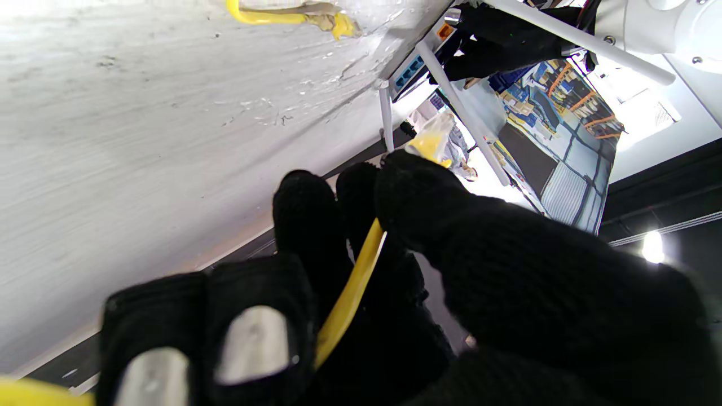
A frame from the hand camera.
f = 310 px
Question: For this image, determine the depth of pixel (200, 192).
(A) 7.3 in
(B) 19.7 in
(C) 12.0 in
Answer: (C) 12.0 in

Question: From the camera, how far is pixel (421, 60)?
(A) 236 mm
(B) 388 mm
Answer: (B) 388 mm

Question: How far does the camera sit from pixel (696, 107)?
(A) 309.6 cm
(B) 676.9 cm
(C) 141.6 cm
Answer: (A) 309.6 cm

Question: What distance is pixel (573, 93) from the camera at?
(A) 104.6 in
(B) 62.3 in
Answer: (A) 104.6 in

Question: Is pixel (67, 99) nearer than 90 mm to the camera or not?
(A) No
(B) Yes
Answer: (A) No

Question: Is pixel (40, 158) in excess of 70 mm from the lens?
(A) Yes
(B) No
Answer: (A) Yes

